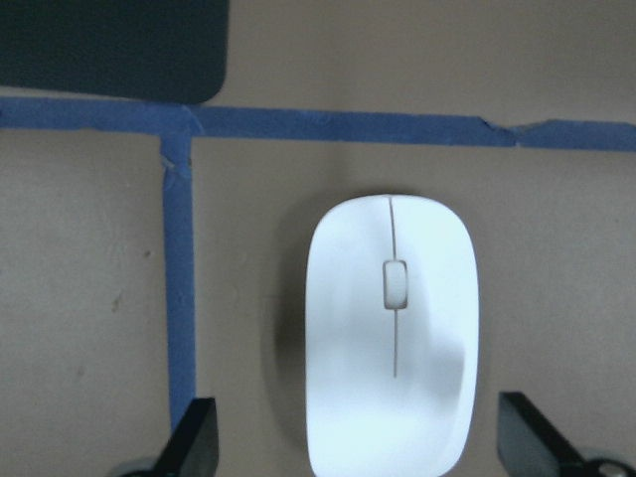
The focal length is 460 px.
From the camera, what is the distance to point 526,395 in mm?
182

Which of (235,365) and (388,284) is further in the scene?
(235,365)

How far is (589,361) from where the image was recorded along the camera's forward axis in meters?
0.181

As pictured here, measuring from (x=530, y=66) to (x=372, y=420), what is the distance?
0.130m

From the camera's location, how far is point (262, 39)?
0.483 feet

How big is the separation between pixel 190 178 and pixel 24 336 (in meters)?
0.085

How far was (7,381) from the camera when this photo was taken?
6.64 inches

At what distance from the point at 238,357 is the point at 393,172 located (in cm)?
8.9

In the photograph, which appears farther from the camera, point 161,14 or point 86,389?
point 86,389

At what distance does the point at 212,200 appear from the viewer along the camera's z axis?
0.158 m

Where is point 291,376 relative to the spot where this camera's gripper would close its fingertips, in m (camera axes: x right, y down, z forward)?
(-0.023, -0.006, 0.016)

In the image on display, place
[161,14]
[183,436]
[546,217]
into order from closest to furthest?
[183,436] → [161,14] → [546,217]

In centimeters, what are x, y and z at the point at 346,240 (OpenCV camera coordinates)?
(0.7, 0.2, 14.7)

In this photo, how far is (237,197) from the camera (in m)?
0.158

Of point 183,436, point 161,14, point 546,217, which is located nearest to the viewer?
point 183,436

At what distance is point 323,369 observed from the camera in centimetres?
15.0

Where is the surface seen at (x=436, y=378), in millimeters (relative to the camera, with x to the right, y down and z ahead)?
(37, 47, 152)

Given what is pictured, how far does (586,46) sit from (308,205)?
0.108 meters

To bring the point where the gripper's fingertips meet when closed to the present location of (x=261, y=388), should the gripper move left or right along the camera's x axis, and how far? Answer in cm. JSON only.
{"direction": "left", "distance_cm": 3.5}

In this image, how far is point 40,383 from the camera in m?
0.170

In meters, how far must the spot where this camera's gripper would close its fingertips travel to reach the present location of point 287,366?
0.030

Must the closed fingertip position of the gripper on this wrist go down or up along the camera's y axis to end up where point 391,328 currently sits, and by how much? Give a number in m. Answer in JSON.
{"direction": "up", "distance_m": 0.030}

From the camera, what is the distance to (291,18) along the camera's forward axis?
0.146 meters

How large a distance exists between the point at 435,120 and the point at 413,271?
0.052 meters

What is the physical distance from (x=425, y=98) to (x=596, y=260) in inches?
3.50

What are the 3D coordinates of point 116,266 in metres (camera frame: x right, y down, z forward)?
(-0.073, 0.011, 0.161)

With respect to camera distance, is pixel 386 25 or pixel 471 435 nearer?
pixel 386 25
